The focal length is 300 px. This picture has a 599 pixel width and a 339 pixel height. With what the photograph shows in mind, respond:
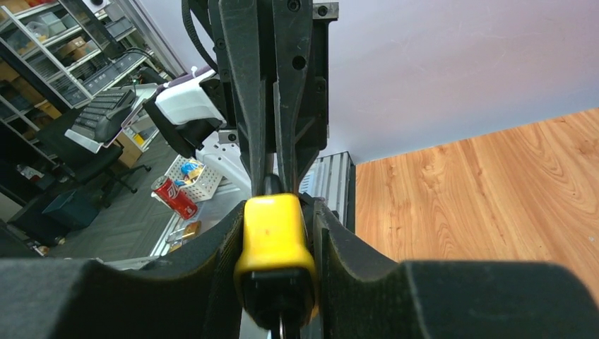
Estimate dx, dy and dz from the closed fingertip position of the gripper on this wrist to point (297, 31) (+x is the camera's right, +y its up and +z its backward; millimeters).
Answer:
(7, 93, -15)

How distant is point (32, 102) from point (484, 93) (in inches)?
196.03

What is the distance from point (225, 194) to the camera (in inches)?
37.21

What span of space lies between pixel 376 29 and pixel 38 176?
4808mm

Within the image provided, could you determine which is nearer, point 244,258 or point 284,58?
point 244,258

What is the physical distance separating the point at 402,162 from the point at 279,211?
653 mm

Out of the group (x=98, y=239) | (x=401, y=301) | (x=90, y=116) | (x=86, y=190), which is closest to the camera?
(x=401, y=301)

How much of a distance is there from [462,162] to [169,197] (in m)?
0.752

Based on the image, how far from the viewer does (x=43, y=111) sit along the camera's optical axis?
154.24 inches

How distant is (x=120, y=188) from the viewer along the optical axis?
3.552 m

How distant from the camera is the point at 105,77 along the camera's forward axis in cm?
394.5

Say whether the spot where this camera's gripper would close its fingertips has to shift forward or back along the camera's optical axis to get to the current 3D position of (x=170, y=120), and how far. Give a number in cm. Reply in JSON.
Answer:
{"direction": "forward", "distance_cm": 32.6}

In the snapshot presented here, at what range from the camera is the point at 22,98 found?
3.784 metres

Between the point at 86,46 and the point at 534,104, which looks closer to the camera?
the point at 534,104

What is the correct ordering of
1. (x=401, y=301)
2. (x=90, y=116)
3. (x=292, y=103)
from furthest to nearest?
1. (x=90, y=116)
2. (x=292, y=103)
3. (x=401, y=301)

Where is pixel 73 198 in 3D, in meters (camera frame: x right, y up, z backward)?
(-2.358, -0.328, -3.175)

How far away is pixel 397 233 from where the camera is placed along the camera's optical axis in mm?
585

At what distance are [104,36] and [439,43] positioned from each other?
2.186 ft

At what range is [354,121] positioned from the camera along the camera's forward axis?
0.766 meters

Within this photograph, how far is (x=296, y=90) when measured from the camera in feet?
0.531

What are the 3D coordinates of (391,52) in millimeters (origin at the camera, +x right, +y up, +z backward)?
(200, 242, -638)

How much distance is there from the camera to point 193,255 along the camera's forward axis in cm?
8.1

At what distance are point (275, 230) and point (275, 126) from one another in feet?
0.226

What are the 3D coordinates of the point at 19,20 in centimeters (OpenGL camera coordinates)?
(-292.6, 155.8, -319.0)

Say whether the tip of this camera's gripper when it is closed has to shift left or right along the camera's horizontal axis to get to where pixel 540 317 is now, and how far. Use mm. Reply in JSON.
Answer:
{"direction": "right", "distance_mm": 31}

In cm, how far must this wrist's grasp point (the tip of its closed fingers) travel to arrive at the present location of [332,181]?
63.5

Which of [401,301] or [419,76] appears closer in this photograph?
[401,301]
